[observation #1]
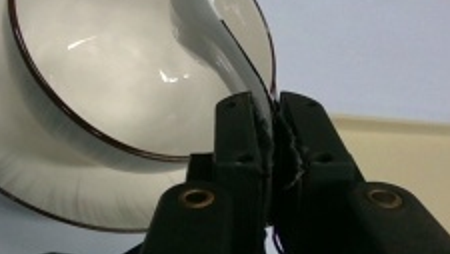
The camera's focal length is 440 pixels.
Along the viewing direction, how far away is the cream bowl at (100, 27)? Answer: 21.6 centimetres
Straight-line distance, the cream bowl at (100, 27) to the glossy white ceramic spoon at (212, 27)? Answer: 10.6 centimetres
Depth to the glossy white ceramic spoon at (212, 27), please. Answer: 13.0 centimetres
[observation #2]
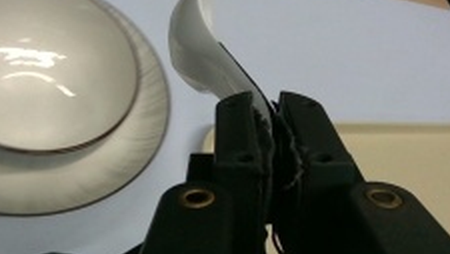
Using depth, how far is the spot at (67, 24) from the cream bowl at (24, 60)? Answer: 3.8 centimetres
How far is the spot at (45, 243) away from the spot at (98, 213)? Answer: 3.6 centimetres
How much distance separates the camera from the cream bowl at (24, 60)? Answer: 28.0 centimetres
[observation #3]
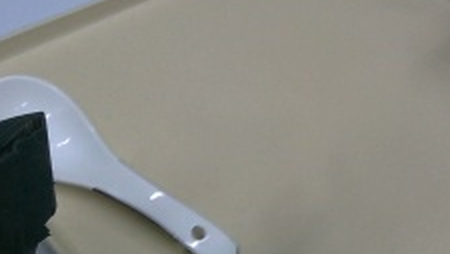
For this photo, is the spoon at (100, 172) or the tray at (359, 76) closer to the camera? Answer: the spoon
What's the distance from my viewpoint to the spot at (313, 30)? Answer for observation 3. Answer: 31.5 centimetres
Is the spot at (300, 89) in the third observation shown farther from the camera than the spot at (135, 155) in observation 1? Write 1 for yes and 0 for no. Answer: 1
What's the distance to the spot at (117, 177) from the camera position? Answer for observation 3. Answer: 20.0 centimetres
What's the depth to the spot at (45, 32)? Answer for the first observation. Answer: 19.0 centimetres
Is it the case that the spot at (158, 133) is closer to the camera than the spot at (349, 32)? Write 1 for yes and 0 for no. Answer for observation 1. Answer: 1
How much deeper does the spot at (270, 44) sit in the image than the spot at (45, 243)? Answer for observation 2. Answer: 18.5 centimetres
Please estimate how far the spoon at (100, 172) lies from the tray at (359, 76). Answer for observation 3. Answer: 18.2 centimetres
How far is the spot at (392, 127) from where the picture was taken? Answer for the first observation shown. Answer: 34.9 centimetres
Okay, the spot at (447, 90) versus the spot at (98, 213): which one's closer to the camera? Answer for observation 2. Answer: the spot at (98, 213)
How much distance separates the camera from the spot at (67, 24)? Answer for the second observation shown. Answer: 27.1 centimetres
